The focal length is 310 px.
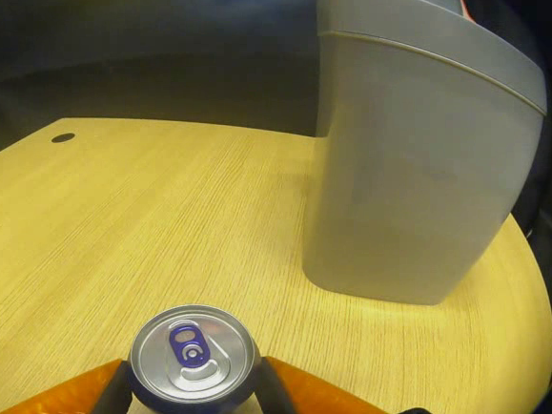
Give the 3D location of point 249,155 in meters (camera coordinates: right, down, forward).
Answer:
(-0.043, -0.102, 0.524)

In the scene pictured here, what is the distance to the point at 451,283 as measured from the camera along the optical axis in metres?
0.28

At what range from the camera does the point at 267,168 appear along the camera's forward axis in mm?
489

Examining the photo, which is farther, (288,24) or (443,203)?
(288,24)

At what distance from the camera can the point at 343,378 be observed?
21.1 centimetres

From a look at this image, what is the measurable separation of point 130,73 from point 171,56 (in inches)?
4.24

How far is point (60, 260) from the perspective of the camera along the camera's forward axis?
0.848ft

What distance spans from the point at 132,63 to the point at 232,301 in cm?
61.4

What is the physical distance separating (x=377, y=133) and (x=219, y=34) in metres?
0.51

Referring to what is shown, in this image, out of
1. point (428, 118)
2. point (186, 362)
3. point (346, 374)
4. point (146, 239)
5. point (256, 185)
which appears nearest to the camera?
point (186, 362)

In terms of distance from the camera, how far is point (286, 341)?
0.23 metres

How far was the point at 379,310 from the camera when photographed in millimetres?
280

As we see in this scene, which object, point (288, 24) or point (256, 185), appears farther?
point (288, 24)

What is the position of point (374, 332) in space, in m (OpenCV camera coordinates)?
(0.099, 0.127, 0.255)

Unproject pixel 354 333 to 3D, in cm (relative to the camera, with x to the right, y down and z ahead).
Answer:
(7.8, 12.6, 25.2)

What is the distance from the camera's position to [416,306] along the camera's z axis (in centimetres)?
29.0

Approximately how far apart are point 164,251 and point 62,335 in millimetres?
144

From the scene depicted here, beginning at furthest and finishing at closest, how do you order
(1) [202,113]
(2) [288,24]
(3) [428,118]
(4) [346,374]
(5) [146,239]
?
1. (1) [202,113]
2. (2) [288,24]
3. (5) [146,239]
4. (4) [346,374]
5. (3) [428,118]

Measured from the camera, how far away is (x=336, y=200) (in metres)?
0.24

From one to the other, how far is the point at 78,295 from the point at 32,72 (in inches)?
27.53

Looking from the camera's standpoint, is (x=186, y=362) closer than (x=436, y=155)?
Yes

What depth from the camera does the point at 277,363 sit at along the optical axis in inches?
5.35

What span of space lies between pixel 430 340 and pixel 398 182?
183 millimetres
